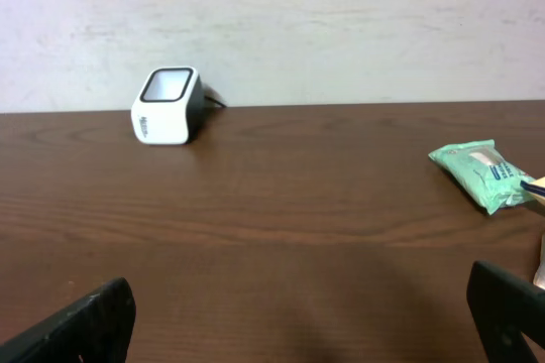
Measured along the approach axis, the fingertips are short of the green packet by 24.7 cm.
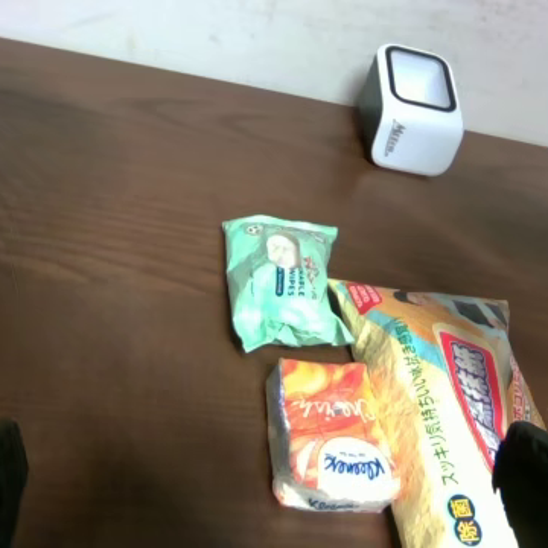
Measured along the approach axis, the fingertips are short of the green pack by 22.1 cm.
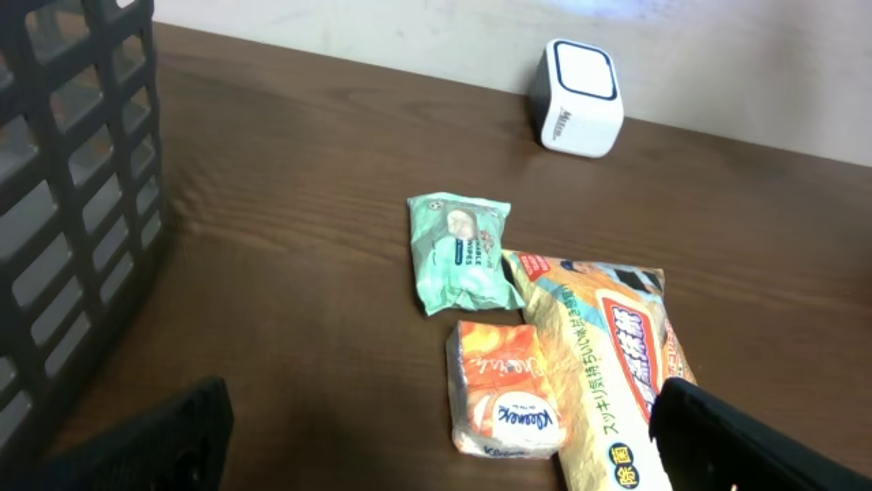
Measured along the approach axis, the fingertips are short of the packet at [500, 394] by 10.5 cm.
